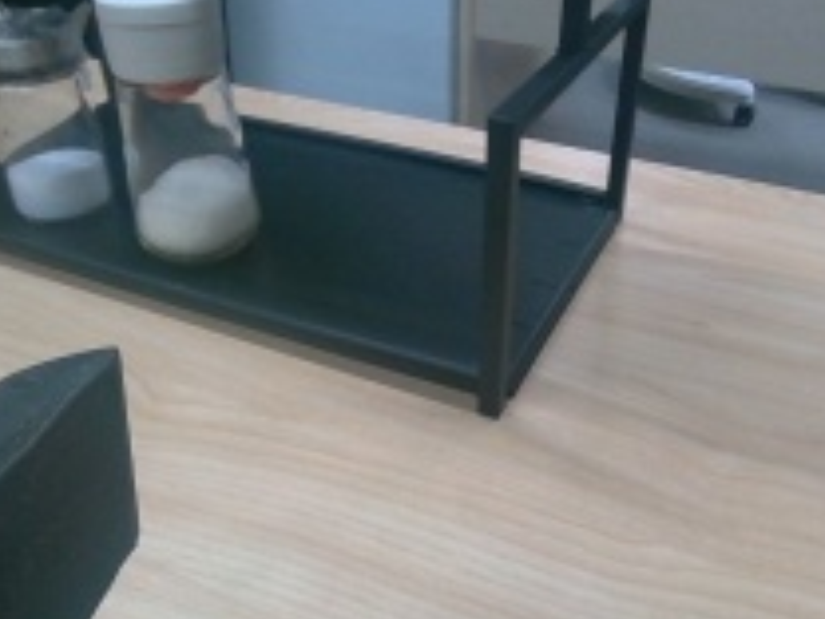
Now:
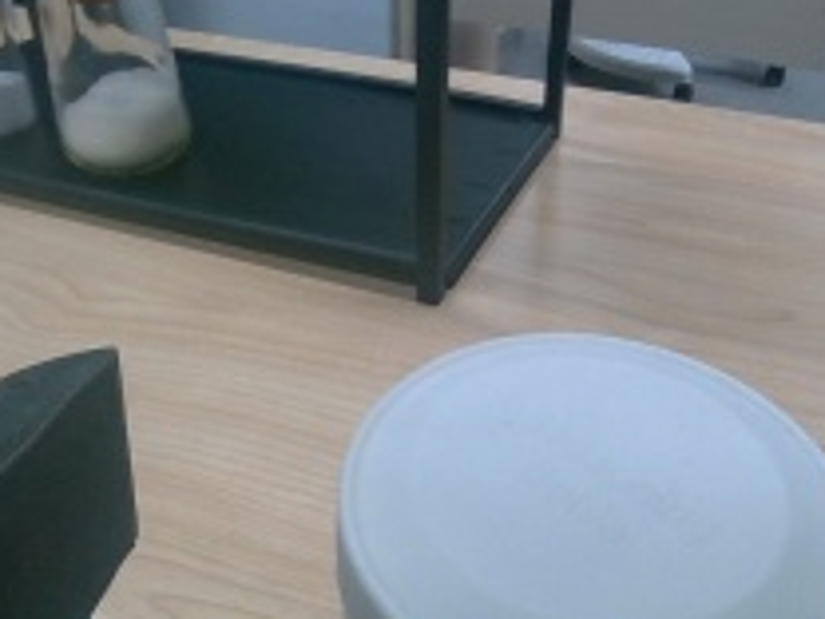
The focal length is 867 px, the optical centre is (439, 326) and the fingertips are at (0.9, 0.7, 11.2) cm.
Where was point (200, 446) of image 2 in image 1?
[267, 572]
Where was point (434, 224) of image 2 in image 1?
[498, 336]
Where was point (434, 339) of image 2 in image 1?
[495, 457]
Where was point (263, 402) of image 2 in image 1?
[328, 525]
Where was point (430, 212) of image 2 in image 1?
[494, 325]
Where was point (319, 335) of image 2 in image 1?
[382, 449]
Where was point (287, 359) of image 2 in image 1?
[351, 475]
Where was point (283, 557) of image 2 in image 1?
out of view
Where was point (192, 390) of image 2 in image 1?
[259, 508]
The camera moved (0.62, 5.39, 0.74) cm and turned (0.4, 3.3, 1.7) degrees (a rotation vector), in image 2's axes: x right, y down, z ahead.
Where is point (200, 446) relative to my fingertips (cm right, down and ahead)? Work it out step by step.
In image 1: (267, 572)
Lens distortion: small
Corrected for the turn = (267, 572) rotated by (-0.4, -3.3, -1.7) degrees = (222, 588)
Disparity in y = 588 − 446 = 142 px
Pixels from centre = 588 − 326 = 262 px
Depth = (focal length × move down − pixels from centre × move ahead) ÷ disparity = (867 × 5.39 − 262 × 0.74) ÷ 142 = (4673.13 − 193.88) ÷ 142 = 4479.25 ÷ 142 = 31.5 cm
Right of the camera = (x − centre x) × depth ÷ focal length = (200 − 439) × 31.5 ÷ 867 = -8.7 cm
Down from the camera = (y − centre y) × depth ÷ focal length = (446 − 326) × 31.5 ÷ 867 = 4.4 cm
From the fingertips = (right, down, depth) − fingertips = (-8.7, 4.4, 31.5) − (0.9, 0.7, 11.2) = (-9.6, 3.7, 20.3) cm
Between the fingers? no
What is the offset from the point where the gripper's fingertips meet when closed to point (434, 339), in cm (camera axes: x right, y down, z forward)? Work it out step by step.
In image 1: (495, 457)
Lens distortion: small
Corrected for the turn = (495, 457) rotated by (-0.4, -3.3, -1.7) degrees = (449, 462)
Disparity in y = 462 − 339 = 123 px
Pixels from centre = 462 − 326 = 136 px
Depth = (focal length × move down − pixels from centre × move ahead) ÷ disparity = (867 × 5.39 − 136 × 0.74) ÷ 123 = (4673.13 − 100.64) ÷ 123 = 4572.49 ÷ 123 = 37.2 cm
Right of the camera = (x − centre x) × depth ÷ focal length = (434 − 439) × 37.2 ÷ 867 = -0.2 cm
Down from the camera = (y − centre y) × depth ÷ focal length = (339 − 326) × 37.2 ÷ 867 = 0.6 cm
From the fingertips = (right, down, depth) − fingertips = (-0.2, 0.6, 37.2) − (0.9, 0.7, 11.2) = (-1.1, -0.1, 26.0) cm
Between the fingers? no
